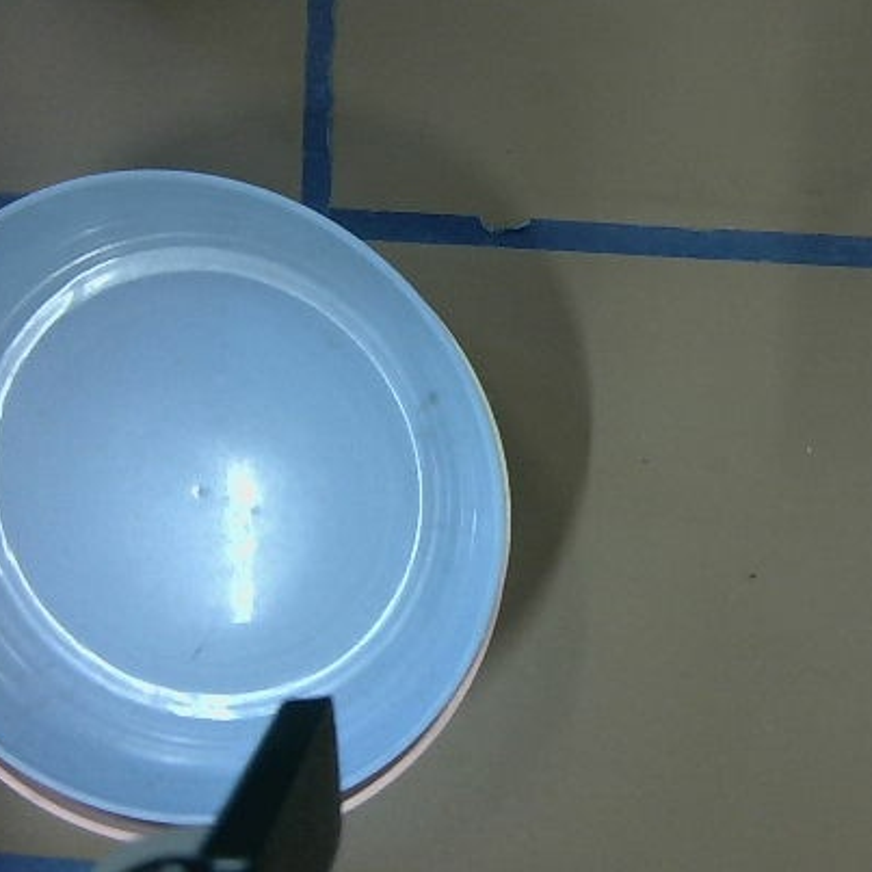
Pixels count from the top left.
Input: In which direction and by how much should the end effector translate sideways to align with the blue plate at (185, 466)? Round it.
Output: 0.14 m left
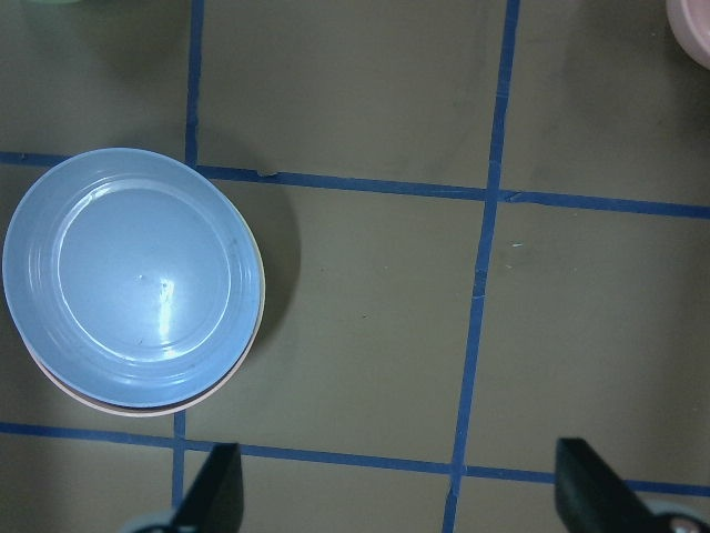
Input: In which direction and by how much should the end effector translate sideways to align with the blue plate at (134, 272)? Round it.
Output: 0.20 m left
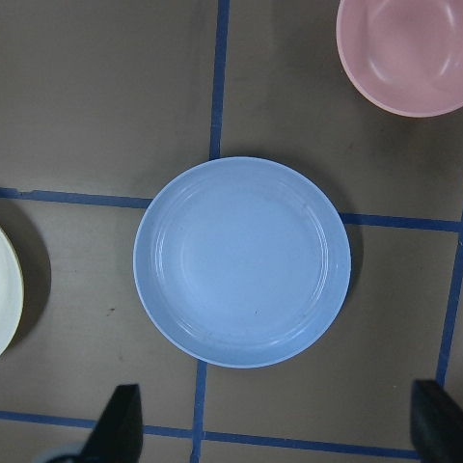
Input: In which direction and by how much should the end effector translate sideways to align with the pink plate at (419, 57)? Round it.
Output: 0.14 m right
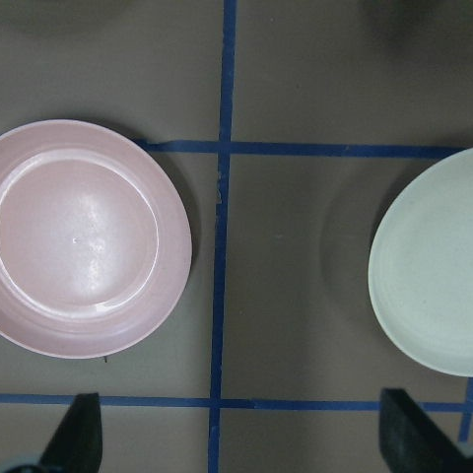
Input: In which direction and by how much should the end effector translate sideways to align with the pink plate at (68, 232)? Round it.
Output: 0.13 m left
